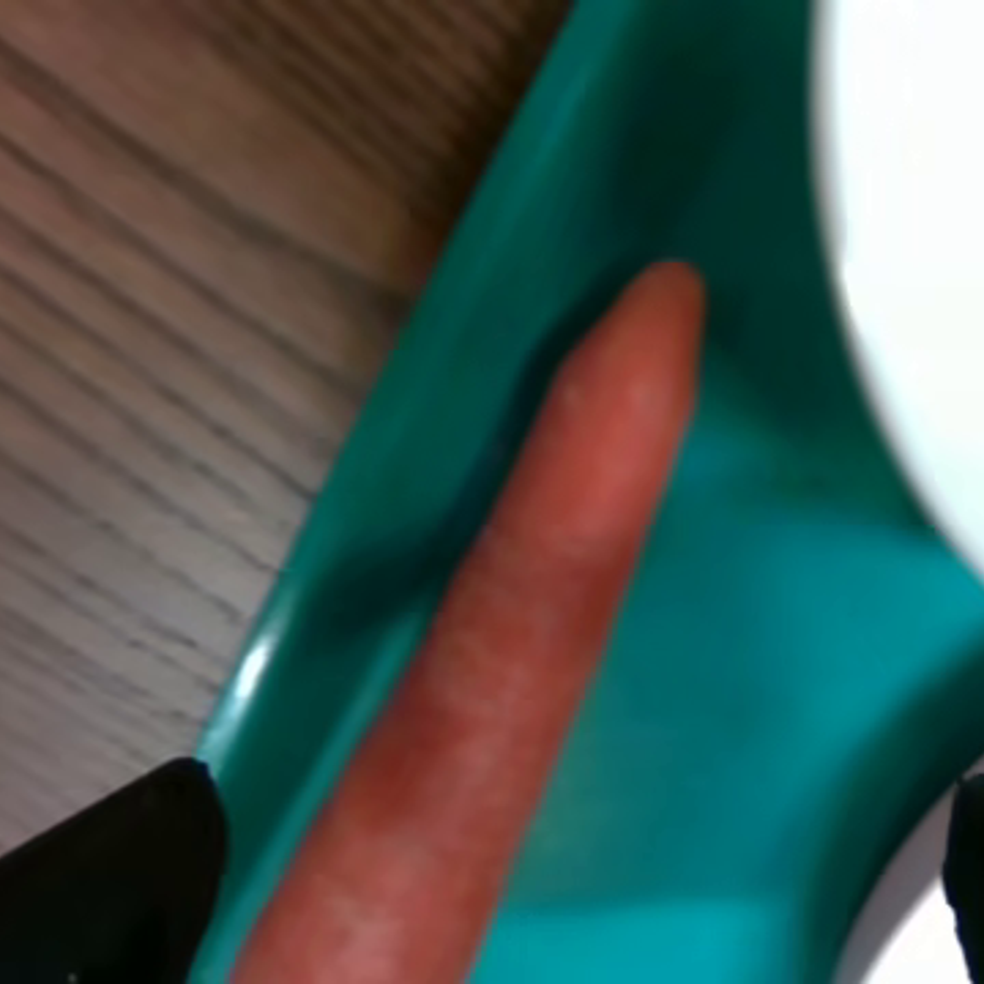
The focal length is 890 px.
Given the gripper's current pointing direction, how far ahead of the fingertips is the carrot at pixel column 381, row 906? A rough figure will do. Answer: 7 mm ahead.
Which way is the carrot from the fingertips, left or right, and how far? A rough figure will do. Answer: 25 mm to the left.
